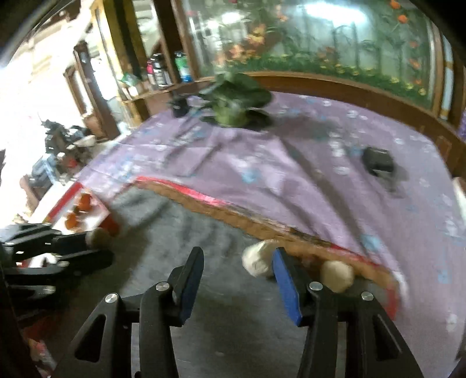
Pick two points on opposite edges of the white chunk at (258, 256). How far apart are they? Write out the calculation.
Actual span ≈ 3.0 cm
Opposite edges: (255, 277), (262, 240)
Apparent span = √((262 - 255)² + (277 - 240)²) = 38 px
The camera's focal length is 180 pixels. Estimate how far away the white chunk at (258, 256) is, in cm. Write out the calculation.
Depth = focal length · actual span / apparent span = 180 · 3.0 / 38 = 14.2 cm
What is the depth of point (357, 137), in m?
0.266
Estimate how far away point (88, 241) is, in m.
0.116
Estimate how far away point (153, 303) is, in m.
0.063
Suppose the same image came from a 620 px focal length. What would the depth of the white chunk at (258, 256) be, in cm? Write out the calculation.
Depth = focal length · actual span / apparent span = 620 · 3.0 / 38 = 48.9 cm
